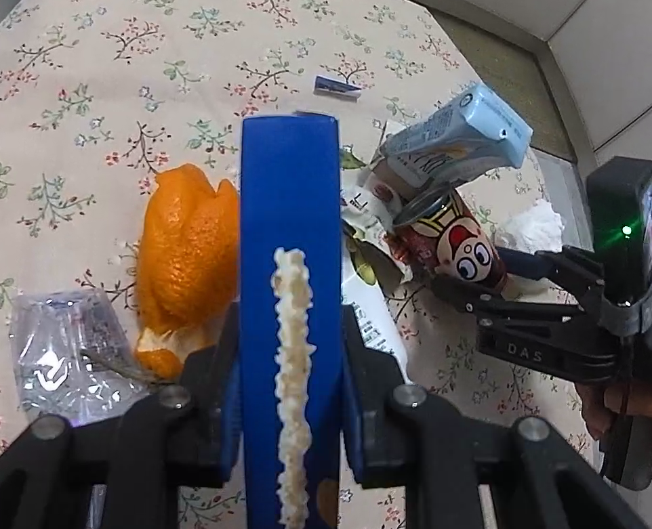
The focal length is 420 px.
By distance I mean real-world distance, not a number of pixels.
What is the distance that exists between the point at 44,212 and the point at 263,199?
22.0 centimetres

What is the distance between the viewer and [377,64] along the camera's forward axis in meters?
0.375

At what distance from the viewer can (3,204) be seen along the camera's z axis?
217 millimetres

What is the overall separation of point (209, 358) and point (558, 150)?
1051mm

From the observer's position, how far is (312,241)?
3.63 inches

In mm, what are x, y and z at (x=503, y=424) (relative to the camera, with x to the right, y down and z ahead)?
(146, 133, 301)

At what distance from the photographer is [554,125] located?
92.7 centimetres

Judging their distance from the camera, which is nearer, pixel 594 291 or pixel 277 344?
pixel 277 344

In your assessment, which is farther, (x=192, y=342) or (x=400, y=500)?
(x=400, y=500)

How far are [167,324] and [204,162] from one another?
0.409 feet

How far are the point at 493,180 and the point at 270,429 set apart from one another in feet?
1.182

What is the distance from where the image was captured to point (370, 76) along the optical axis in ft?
1.198

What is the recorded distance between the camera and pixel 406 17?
1.410ft

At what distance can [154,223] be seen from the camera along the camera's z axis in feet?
0.669

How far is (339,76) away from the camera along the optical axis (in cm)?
35.1

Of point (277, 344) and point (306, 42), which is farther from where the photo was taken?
point (306, 42)

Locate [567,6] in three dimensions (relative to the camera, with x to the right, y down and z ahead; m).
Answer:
(0.661, -0.645, 0.806)
